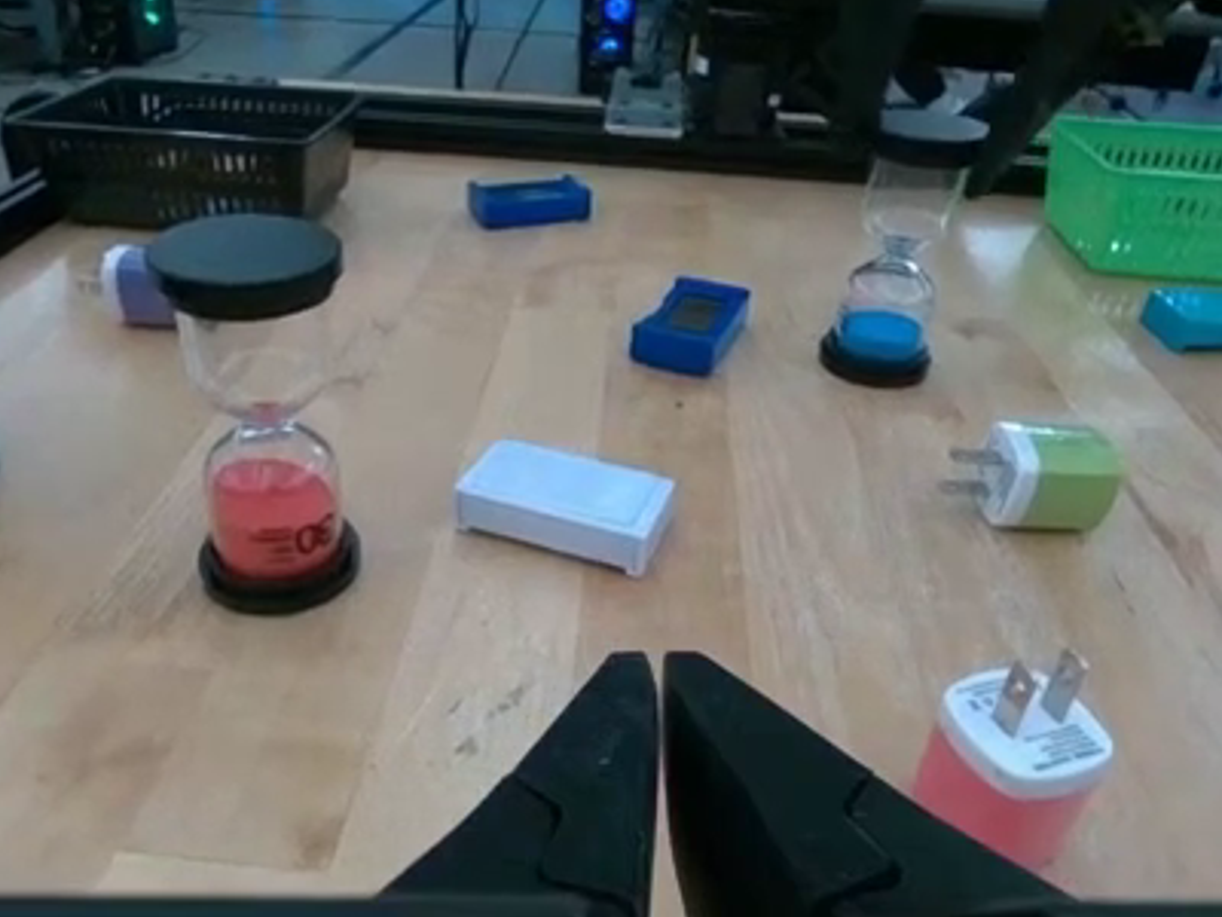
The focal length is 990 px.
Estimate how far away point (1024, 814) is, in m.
0.20
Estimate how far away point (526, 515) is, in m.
0.30
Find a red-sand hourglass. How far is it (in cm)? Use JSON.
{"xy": [239, 267], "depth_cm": 22.4}
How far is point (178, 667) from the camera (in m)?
0.26
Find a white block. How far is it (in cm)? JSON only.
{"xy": [554, 499], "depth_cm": 29.7}
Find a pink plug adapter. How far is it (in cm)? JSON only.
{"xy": [1015, 759], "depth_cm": 19.6}
